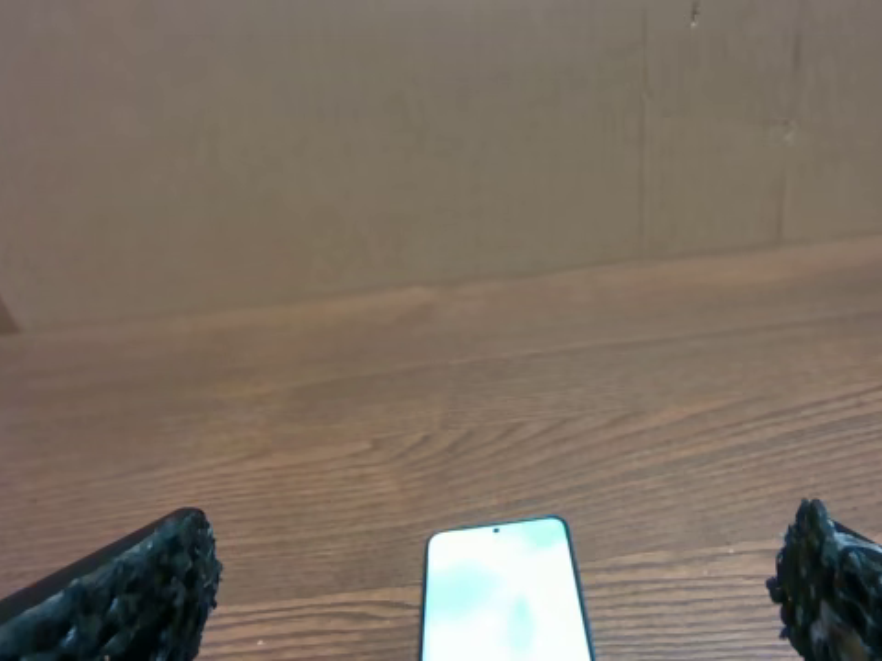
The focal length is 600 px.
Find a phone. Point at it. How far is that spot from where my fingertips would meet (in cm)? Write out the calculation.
Where the fingertips would meet: at (502, 542), depth ≈ 9.5 cm
Phone: at (500, 603), depth ≈ 28.0 cm
Forward = object depth - fingertip depth = 28.0 - 9.5 = 18.5 cm
Right of the fingertips ≈ -0.3 cm
Down from the fingertips ≈ 9.4 cm
Distance = √(forward² + right² + down²) = √(18.5² + (-0.3)² + 9.4²) = 20.8 cm
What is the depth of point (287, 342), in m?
0.547
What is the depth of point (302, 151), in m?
0.565
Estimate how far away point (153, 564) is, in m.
0.080
